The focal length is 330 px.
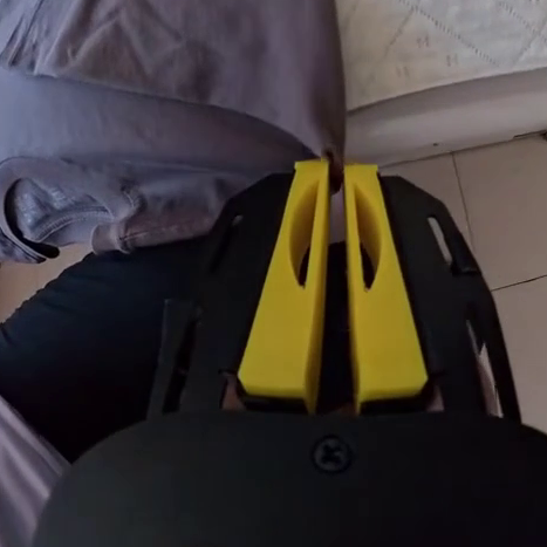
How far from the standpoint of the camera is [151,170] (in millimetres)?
208

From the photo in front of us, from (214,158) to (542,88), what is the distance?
0.22 m

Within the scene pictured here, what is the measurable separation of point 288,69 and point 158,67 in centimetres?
7.5

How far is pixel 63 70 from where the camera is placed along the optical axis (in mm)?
165

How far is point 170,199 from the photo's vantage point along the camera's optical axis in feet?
0.70

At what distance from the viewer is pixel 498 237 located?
24.13 inches

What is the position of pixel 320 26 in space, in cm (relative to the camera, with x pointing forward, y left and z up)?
(11.7, -1.7, 10.8)

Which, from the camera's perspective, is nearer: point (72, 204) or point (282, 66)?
point (282, 66)

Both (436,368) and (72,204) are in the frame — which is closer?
(436,368)

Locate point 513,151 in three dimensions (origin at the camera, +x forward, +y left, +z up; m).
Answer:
(0.575, -0.543, 0.261)

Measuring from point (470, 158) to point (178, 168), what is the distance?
2.220 ft

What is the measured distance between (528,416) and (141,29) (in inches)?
37.77

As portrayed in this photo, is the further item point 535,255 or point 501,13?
point 535,255

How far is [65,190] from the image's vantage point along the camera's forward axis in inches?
9.29

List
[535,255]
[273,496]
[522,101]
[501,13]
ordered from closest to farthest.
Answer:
[273,496] < [501,13] < [522,101] < [535,255]

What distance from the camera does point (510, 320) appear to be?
61.6 centimetres

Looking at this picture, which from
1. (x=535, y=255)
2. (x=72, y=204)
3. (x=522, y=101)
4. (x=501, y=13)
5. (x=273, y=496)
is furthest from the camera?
(x=535, y=255)

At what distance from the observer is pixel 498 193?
60.2 cm

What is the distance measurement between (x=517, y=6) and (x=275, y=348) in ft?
0.63

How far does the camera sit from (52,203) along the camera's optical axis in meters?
0.25

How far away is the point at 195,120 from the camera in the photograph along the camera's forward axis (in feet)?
0.56

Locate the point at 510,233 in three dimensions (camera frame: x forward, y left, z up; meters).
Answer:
(0.602, -0.523, 0.070)

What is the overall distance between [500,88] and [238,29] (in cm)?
16.2
